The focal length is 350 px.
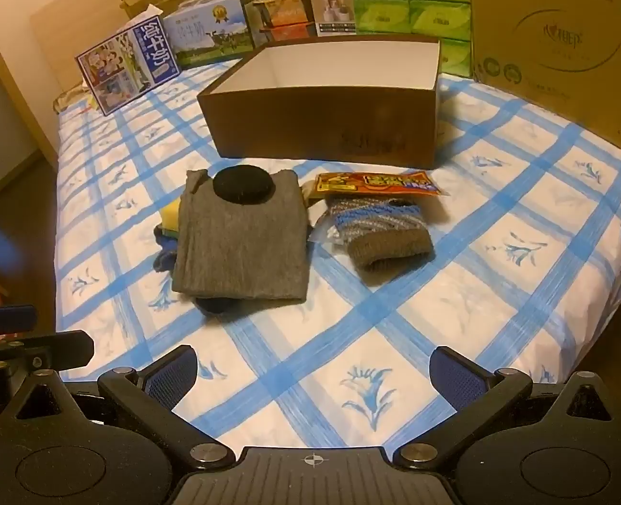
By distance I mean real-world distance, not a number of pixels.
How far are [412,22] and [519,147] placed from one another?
37.3 centimetres

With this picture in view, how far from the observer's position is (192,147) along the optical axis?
24.38 inches

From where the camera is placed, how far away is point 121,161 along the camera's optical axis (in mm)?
657

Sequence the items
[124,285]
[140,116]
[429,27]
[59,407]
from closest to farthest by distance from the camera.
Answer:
[59,407]
[124,285]
[429,27]
[140,116]

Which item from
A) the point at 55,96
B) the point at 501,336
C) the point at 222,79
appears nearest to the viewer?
the point at 501,336

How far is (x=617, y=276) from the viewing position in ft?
0.977

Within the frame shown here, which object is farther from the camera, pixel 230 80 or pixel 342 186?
pixel 230 80

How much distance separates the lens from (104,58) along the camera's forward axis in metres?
0.809

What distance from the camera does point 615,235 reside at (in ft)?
1.029

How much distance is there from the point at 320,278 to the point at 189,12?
965 millimetres

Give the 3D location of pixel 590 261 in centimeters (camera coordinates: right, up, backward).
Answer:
(30.5, -0.7, -30.4)

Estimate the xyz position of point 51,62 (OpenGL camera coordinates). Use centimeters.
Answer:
(-124.5, 92.3, -120.2)

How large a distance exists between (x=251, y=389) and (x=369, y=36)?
58.5 centimetres

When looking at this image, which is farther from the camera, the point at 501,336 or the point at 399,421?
the point at 501,336

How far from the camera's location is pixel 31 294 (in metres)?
1.337

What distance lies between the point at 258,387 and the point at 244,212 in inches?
6.94

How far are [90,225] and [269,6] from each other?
0.729 metres

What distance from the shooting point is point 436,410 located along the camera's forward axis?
257 millimetres

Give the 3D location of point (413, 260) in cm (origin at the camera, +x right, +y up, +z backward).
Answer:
(10.7, -0.8, -36.2)

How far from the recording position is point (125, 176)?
60.7 cm

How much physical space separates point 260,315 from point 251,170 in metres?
0.178

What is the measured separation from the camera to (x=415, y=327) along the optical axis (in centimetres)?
31.2

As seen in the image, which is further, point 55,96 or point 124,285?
point 55,96
